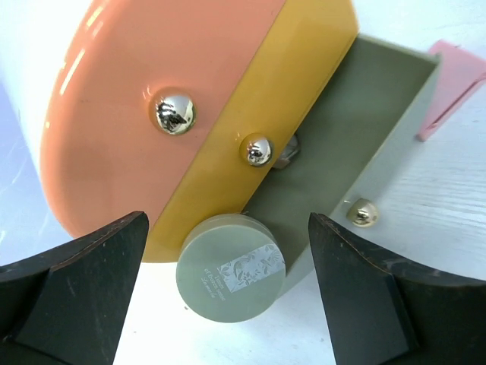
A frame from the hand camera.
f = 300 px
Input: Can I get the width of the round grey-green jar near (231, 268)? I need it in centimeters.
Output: 7.3
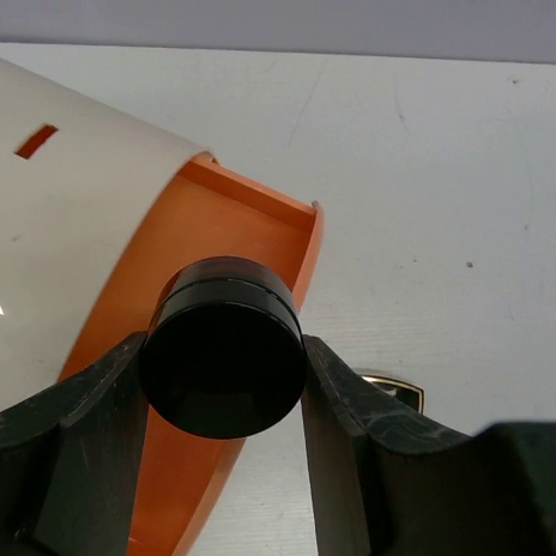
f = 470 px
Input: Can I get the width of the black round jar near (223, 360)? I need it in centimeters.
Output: 4.4
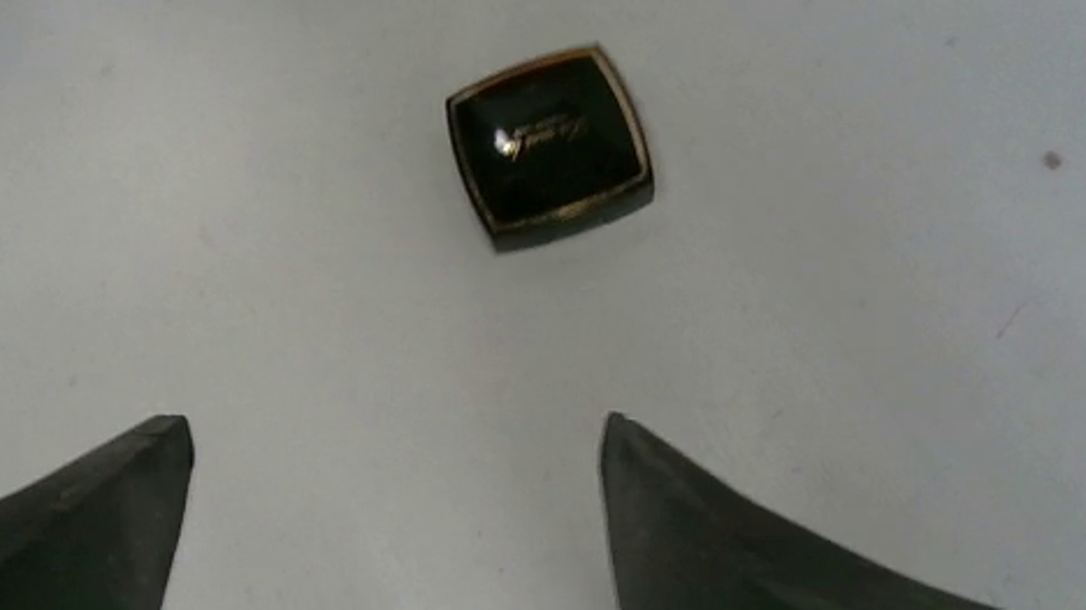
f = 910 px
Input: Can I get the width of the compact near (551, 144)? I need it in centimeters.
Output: 6.5
